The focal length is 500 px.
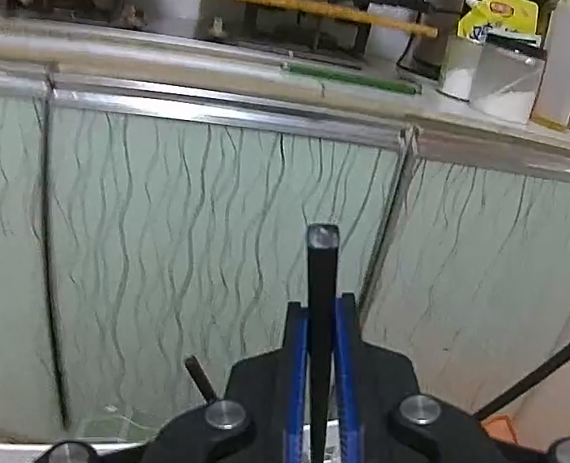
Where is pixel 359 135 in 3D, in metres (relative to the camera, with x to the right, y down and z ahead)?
(0.091, -0.118, 0.599)

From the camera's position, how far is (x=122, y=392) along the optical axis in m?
0.747

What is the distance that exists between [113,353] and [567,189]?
736 mm

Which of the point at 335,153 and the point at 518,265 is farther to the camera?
the point at 518,265

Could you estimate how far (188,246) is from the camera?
0.640 m

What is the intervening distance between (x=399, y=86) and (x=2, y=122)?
1.717ft

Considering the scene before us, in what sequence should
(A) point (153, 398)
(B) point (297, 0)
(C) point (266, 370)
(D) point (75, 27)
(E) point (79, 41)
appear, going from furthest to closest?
1. (A) point (153, 398)
2. (B) point (297, 0)
3. (D) point (75, 27)
4. (E) point (79, 41)
5. (C) point (266, 370)

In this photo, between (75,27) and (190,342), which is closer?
(75,27)

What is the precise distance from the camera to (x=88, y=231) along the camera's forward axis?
2.006 ft

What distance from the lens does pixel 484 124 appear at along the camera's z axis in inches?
24.16

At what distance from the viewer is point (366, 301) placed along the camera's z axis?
70.6cm

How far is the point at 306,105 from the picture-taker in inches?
22.63

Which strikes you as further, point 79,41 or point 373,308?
point 373,308

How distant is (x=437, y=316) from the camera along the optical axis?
739mm

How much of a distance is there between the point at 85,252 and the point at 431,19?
750 millimetres

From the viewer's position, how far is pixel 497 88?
664 mm

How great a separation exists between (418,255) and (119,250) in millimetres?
407

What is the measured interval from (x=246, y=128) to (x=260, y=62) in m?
0.100

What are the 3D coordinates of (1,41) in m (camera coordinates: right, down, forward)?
(-0.343, -0.218, 0.495)

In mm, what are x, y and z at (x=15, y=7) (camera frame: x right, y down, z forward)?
(-467, -370, 700)

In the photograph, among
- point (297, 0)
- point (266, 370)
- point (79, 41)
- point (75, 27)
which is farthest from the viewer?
point (297, 0)

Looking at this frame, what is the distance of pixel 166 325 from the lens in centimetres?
69.5

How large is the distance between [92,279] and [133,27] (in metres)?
0.351
